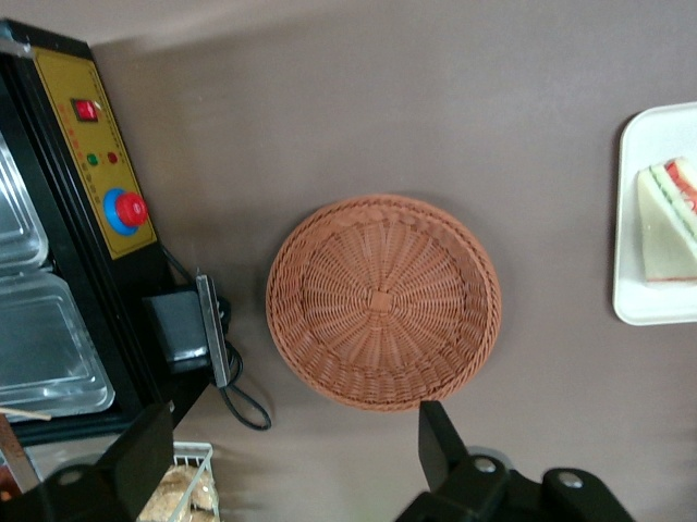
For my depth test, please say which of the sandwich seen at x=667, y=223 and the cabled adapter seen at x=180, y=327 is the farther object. the cabled adapter
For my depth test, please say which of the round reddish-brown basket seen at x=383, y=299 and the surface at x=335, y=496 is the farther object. the surface at x=335, y=496
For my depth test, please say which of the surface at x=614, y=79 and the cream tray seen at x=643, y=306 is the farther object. the cream tray seen at x=643, y=306
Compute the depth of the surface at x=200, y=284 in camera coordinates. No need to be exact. 0.52m
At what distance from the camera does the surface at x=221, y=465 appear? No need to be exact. 0.71m
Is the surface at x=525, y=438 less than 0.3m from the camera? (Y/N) N
